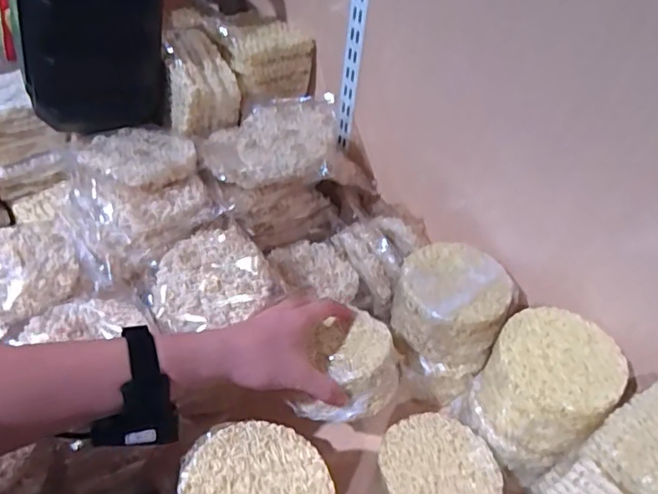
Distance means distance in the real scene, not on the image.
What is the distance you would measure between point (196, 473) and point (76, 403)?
0.103m

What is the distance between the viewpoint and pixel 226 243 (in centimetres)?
59.3

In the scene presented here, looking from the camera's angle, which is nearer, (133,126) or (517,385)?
(517,385)

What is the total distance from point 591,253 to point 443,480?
25.7 centimetres

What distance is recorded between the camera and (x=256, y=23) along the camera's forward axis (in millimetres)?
750

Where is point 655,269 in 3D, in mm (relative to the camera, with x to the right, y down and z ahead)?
(284, 19, 495)

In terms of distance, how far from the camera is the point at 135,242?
0.586 meters

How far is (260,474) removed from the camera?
42.8 cm

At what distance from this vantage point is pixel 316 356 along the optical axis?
1.860 ft

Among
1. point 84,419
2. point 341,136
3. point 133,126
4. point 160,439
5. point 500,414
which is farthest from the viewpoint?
point 341,136

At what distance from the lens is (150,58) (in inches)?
24.89

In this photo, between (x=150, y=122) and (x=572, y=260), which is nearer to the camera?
(x=572, y=260)

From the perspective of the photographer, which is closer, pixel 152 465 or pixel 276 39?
pixel 152 465

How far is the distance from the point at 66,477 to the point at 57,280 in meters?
0.192

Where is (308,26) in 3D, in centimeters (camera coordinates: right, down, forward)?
(-2.8, -29.6, 74.9)

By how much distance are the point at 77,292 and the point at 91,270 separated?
0.086 feet

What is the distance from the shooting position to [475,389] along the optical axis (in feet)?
1.961

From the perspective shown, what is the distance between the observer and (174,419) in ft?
1.535

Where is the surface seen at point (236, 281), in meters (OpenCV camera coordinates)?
(-0.096, 0.036, 0.571)

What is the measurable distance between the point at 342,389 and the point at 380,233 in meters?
0.233

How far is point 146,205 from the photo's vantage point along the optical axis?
587 mm

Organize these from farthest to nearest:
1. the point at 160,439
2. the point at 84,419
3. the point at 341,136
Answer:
the point at 341,136 > the point at 160,439 > the point at 84,419

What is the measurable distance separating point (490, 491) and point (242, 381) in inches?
10.08
